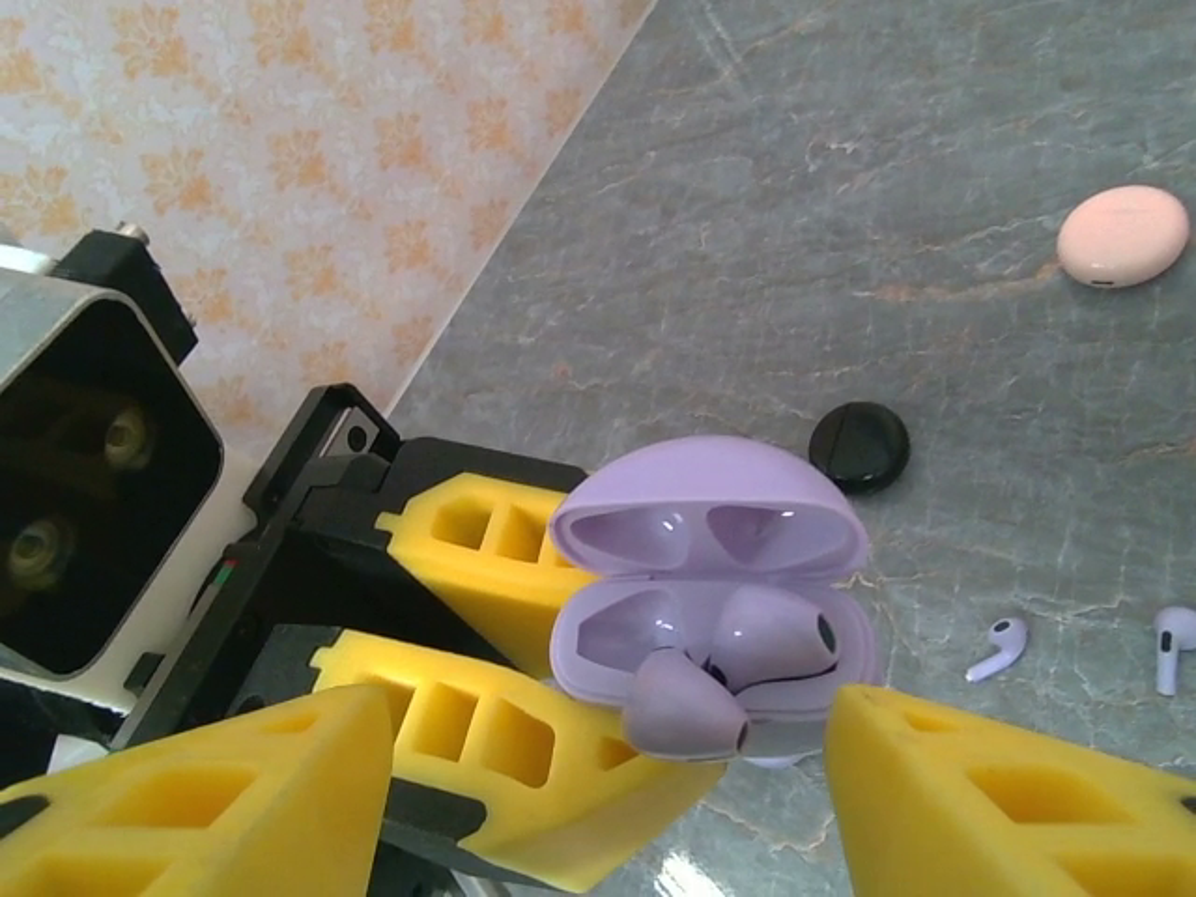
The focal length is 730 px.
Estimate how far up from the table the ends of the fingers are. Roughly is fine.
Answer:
27 cm.
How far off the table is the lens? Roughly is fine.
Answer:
35 cm.
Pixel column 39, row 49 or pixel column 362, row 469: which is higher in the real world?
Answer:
Pixel column 39, row 49.
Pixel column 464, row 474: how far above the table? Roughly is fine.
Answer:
26 cm.
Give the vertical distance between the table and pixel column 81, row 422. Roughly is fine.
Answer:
32 cm.
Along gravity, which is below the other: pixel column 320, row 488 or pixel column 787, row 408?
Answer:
Pixel column 787, row 408.
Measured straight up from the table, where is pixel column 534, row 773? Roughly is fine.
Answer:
26 cm.
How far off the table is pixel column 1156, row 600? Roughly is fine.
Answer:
0 cm.
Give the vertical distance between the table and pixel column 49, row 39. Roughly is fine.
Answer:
32 cm.
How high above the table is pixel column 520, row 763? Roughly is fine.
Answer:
26 cm.
